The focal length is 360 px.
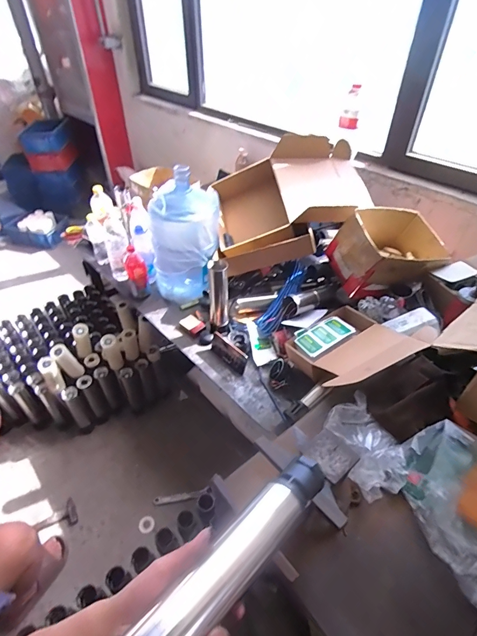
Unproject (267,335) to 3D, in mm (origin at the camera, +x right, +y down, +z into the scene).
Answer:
(104, 62, 1278)

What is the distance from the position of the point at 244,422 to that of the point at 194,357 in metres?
0.407

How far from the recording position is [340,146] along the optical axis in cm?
157.2

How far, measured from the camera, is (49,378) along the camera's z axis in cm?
147.4

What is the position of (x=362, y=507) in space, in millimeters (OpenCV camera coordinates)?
(266, 407, 775)

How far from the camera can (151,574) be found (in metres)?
0.387

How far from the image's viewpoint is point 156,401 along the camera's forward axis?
1859 millimetres

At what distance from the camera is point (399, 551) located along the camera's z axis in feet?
2.343

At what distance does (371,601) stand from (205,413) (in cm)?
128.3

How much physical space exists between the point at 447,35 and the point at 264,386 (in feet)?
4.697

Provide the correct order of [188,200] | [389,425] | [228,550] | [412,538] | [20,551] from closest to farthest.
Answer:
1. [228,550]
2. [412,538]
3. [389,425]
4. [20,551]
5. [188,200]

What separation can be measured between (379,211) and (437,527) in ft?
3.263

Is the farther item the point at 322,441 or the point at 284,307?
the point at 284,307

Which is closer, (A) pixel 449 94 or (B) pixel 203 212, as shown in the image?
(B) pixel 203 212

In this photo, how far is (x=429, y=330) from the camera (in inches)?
40.49

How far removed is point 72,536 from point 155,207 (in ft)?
4.327

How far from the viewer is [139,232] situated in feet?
4.921

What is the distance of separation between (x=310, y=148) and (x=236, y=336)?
83.1 cm

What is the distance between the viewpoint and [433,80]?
142.4 centimetres

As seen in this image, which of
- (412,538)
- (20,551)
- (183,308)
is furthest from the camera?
(183,308)

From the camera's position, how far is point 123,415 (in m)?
1.809

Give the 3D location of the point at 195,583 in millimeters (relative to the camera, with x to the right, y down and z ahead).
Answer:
(-45, 279, 379)

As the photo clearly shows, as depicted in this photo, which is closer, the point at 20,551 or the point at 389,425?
the point at 389,425
